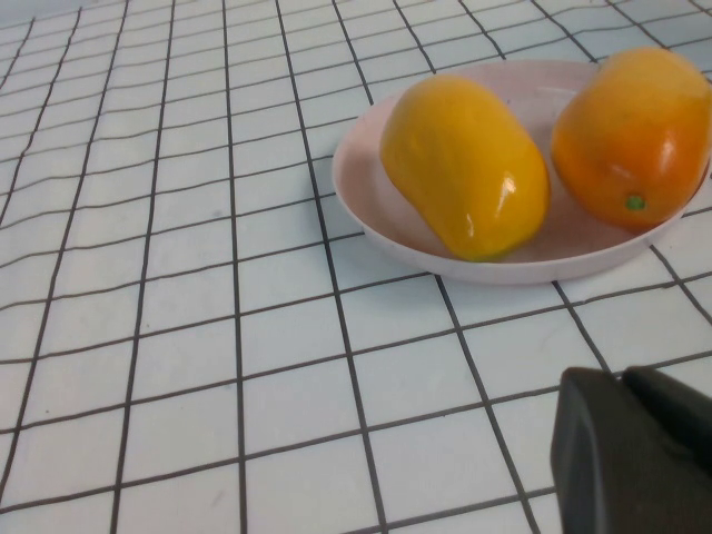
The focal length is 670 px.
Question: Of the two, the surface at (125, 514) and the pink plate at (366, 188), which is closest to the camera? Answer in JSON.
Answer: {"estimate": "surface at (125, 514)"}

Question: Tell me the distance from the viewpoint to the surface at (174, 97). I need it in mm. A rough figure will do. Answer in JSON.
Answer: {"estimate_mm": 505}

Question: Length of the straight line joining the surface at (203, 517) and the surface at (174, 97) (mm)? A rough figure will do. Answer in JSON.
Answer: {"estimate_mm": 348}

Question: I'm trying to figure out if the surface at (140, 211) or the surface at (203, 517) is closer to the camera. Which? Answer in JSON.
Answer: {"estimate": "surface at (203, 517)"}

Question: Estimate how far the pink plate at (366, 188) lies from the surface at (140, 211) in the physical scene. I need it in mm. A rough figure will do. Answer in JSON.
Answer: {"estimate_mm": 138}

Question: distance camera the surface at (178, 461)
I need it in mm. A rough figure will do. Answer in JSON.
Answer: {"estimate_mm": 268}

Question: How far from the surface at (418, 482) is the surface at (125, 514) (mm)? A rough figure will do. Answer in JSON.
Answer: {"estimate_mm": 111}

